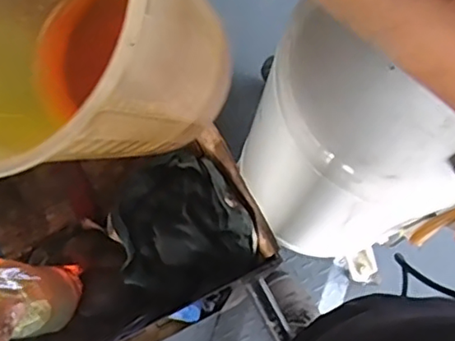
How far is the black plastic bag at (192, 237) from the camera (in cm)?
61.8
